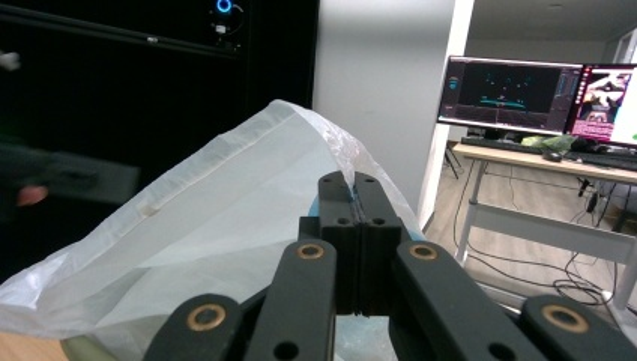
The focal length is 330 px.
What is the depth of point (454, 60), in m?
1.71
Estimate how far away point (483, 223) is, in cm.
183.2
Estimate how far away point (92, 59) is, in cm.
102.9
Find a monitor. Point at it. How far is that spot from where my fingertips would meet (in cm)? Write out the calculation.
Where the fingertips would meet: at (343, 205), depth ≈ 11.2 cm
Monitor: at (511, 95), depth ≈ 164.5 cm
Forward = object depth − fingertip depth = 164.5 − 11.2 = 153.3 cm
Right of the fingertips ≈ 97.9 cm
Down from the fingertips ≈ -44.2 cm
Total distance = √(forward² + right² + down²) = √(153.3² + 97.9² + (-44.2)²) = 187.2 cm
